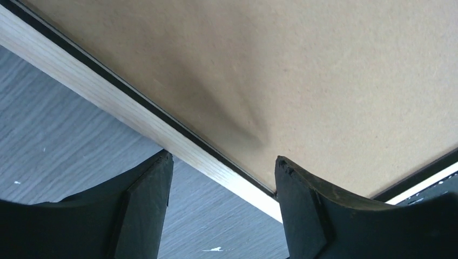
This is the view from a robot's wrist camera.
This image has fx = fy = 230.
You're trying to reach the wood strip at pixel <21, 40>. Move left or right? left
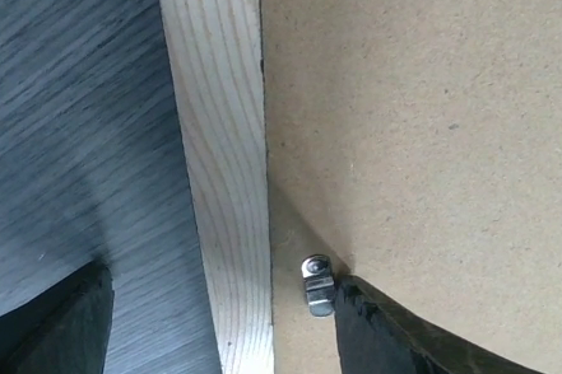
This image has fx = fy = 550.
You're trying to reach the brown backing board at pixel <520, 56>. Move left or right? right
